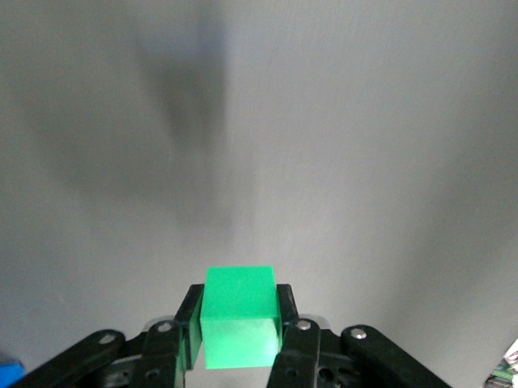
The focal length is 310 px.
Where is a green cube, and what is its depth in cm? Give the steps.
Location: (239, 318)
Edge pixels: (239, 267), (241, 367)
Span in the image = √((241 - 239)² + (367 - 267)²) = 100 px
Physical span ≈ 4.5 cm
Depth = focal length × physical span / span in the image = 310 × 4.5 / 100 = 13.9 cm
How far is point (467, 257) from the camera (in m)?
0.309
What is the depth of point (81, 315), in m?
0.304
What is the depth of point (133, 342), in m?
0.116
